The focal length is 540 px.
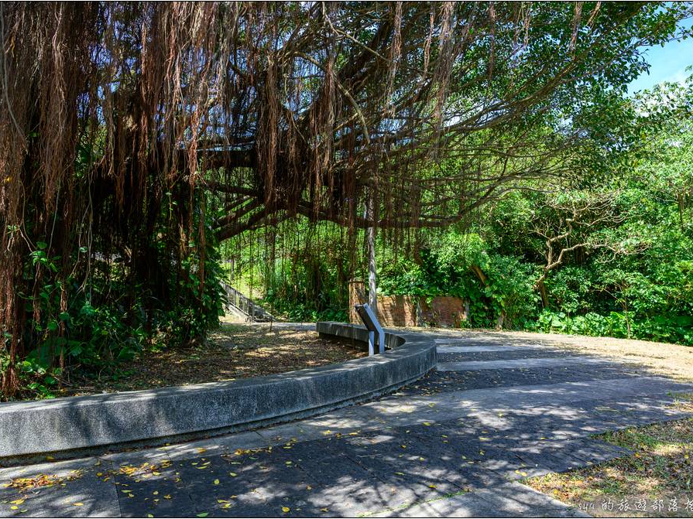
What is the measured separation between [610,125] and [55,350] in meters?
7.07

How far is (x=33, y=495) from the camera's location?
292cm

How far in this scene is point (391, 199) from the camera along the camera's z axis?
626 centimetres

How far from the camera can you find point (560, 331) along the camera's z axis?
14.4m

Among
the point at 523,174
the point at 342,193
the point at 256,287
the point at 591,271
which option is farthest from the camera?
the point at 591,271

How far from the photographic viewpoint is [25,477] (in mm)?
3193

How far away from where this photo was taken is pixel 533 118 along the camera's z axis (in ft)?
24.1

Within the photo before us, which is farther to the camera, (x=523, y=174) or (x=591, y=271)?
(x=591, y=271)

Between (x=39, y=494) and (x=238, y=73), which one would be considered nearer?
(x=39, y=494)

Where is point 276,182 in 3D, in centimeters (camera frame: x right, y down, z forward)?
(-74, -82, 576)

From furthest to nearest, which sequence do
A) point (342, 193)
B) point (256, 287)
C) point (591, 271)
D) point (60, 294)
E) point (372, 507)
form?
point (591, 271) > point (256, 287) > point (342, 193) > point (60, 294) > point (372, 507)

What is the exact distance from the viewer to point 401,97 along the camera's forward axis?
5803 millimetres

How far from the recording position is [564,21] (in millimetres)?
6246

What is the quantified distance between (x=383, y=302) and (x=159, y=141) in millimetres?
11395

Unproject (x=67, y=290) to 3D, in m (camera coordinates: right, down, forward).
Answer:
(-2.46, 0.27, 4.82)

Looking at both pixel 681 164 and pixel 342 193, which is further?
pixel 681 164

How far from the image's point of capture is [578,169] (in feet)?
26.0

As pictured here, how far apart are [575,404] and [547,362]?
3.01m

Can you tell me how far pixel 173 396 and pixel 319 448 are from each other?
1.09 meters

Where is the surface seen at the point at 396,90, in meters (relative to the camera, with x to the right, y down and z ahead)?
(0.55, -1.85, 5.87)

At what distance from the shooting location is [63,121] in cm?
374

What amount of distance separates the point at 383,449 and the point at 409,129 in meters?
3.58

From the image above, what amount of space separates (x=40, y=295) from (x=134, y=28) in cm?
228
